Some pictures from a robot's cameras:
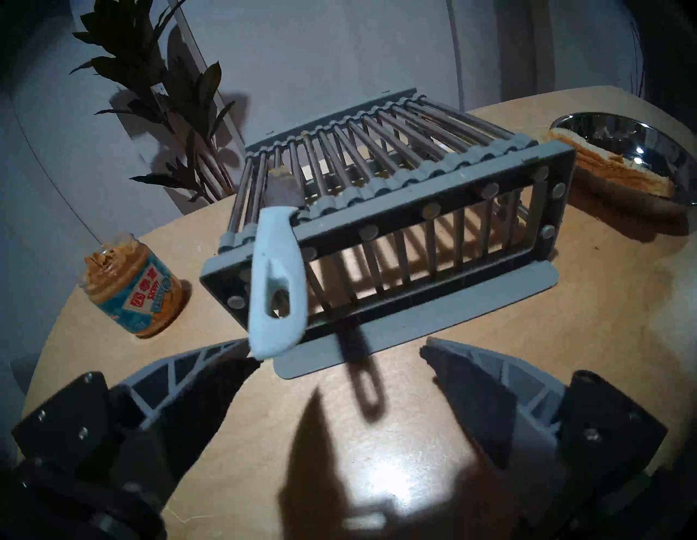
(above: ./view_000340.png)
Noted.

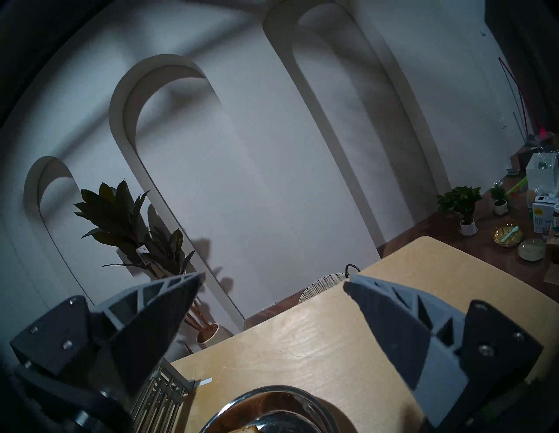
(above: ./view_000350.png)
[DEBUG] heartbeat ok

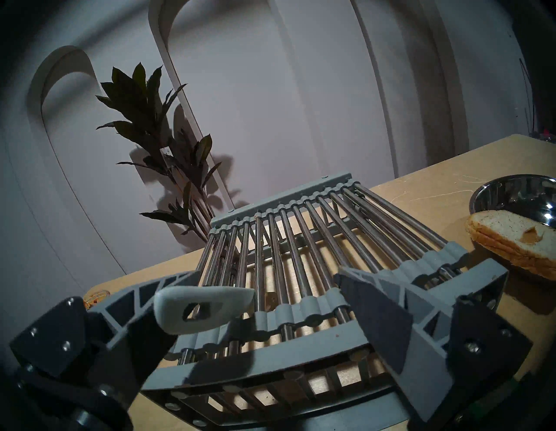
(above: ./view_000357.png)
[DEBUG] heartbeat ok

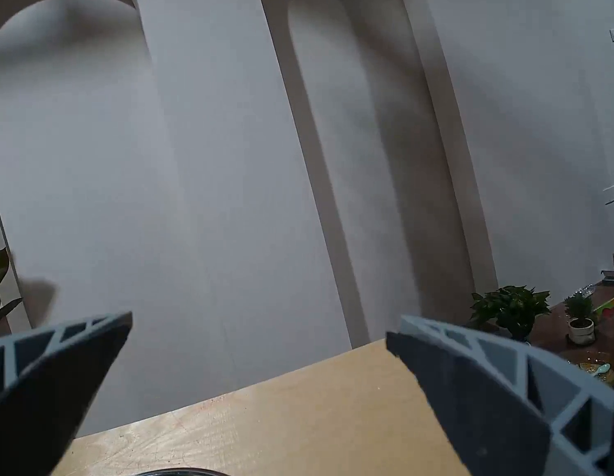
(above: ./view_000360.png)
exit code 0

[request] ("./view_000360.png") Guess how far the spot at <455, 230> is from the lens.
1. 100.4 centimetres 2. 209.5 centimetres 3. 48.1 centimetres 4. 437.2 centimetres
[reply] 2
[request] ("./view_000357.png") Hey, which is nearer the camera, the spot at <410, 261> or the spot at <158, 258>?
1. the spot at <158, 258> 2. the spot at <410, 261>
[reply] 2
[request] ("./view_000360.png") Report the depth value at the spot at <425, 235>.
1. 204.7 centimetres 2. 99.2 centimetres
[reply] 1
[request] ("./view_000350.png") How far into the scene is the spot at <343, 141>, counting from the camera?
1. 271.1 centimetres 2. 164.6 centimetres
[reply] 2
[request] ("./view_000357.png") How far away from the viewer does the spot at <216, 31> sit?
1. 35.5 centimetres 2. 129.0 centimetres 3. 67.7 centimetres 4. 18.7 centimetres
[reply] 2
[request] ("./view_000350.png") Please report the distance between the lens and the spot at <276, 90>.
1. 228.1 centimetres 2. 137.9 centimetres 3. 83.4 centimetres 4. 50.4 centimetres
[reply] 2
